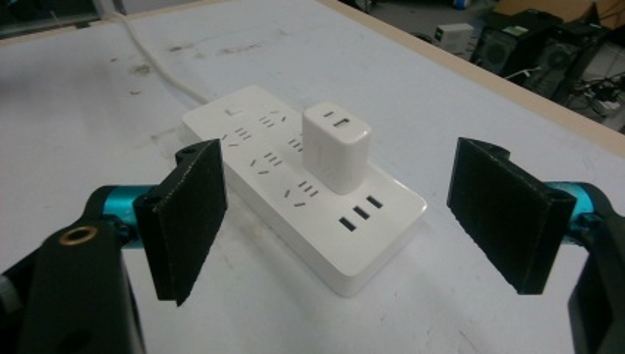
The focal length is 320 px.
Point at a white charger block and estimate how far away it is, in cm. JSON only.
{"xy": [335, 132], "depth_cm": 20.1}
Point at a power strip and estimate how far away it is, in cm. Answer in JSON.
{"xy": [341, 230], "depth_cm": 20.5}
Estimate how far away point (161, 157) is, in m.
0.295
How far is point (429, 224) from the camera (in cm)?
25.0
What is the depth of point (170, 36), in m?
0.474
